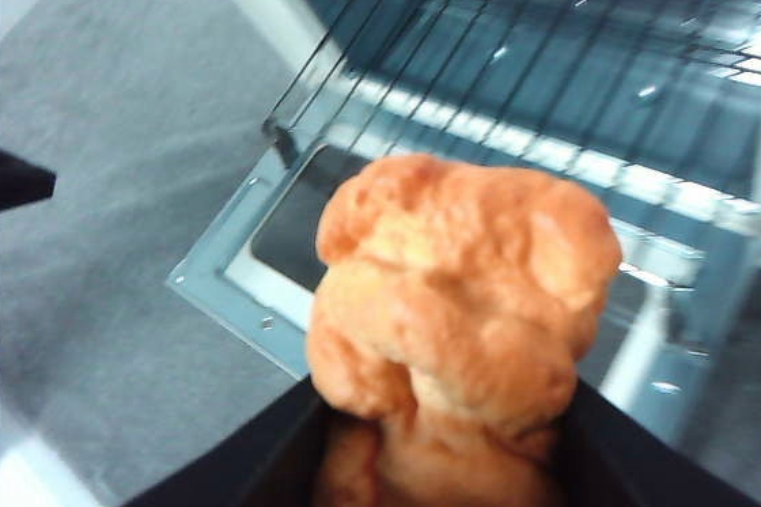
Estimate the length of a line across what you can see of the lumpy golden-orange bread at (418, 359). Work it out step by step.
True span ~ 4.2 cm
Edge pixels: (308, 349), (576, 375)
Span in the image = sqrt((576 - 308)**2 + (375 - 349)**2) = 269 px
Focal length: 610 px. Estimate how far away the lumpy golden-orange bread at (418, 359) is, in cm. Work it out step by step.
Distance from the camera = focal length * true span / span in the image = 610 * 4.2 / 269 = 9.5 cm
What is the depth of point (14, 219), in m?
0.537
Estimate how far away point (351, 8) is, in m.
0.387
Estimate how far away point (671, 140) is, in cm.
32.1
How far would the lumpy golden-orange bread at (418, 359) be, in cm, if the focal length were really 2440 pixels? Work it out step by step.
Distance from the camera = focal length * true span / span in the image = 2440 * 4.2 / 269 = 38.1 cm
